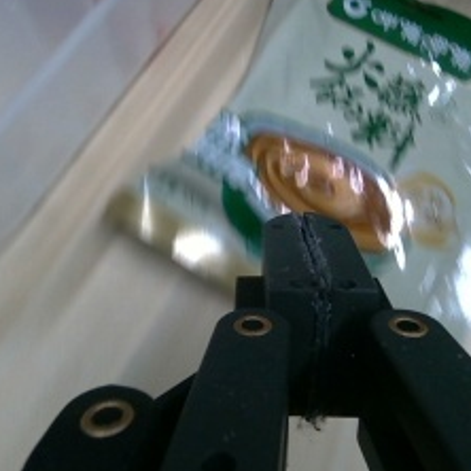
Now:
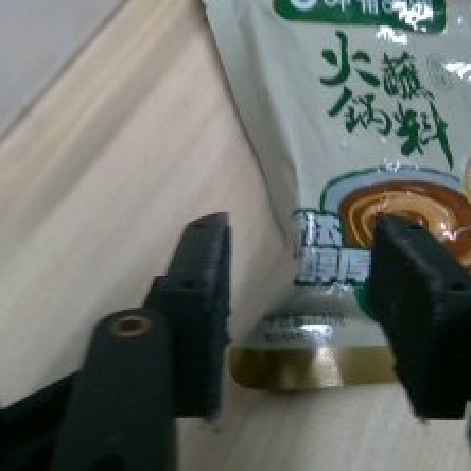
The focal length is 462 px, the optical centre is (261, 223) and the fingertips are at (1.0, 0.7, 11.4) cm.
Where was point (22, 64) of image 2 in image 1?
[36, 161]
